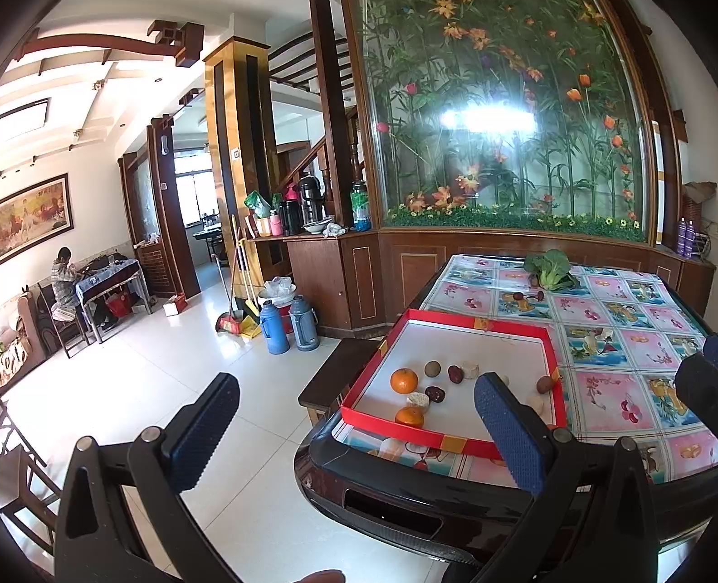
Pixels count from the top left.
**Question:** Along the viewing direction, how far away is the spot at (308,58)?
A: 2.0 feet
B: 17.7 feet
C: 8.5 feet
D: 4.1 feet
**Answer:** C

**Question:** Along the viewing direction, how far away is the spot at (184,372)?
A: 11.5 feet
B: 5.5 feet
**Answer:** B

**Question:** Along the viewing direction, how far away is the spot at (200,306)?
A: 4.3 feet
B: 6.3 feet
C: 9.4 feet
D: 2.9 feet
**Answer:** C

**Question:** Along the viewing direction, how far away is the spot at (255,418)?
A: 2.0 feet
B: 4.2 feet
C: 8.9 feet
**Answer:** B

**Question:** Along the viewing direction, how far away is the spot at (461,74)?
A: 3.8 feet
B: 6.7 feet
**Answer:** A

**Question:** Along the viewing direction, how far away is the spot at (167,242)?
A: 20.0 feet
B: 4.6 feet
C: 9.6 feet
D: 41.4 feet
**Answer:** C

**Question:** Is the spot at (276,514) more than 1.1 feet from where the picture was taken?
A: No
B: Yes
**Answer:** B

